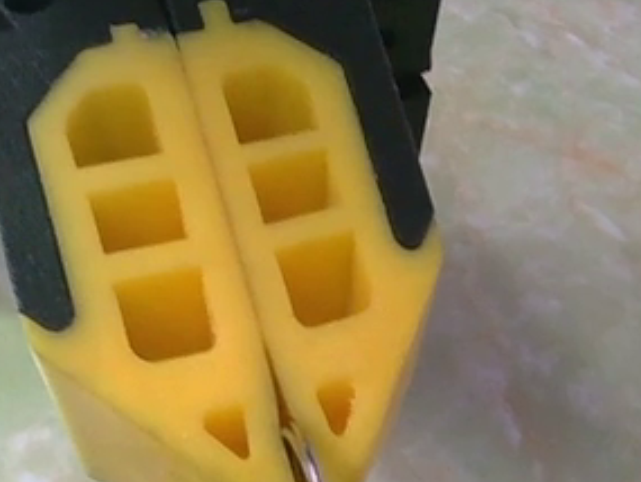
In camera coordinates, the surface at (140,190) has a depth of 104 millimetres.
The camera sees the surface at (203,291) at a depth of 103 millimetres.
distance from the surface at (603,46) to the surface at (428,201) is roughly 429 millimetres
